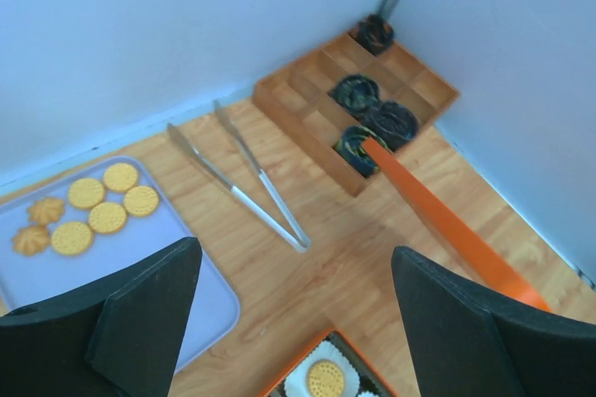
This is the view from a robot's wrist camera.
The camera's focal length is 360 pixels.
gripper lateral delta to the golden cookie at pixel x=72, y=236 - 293 mm to the left
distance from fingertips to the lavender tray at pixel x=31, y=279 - 440 mm
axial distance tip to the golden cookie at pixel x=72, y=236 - 176 mm
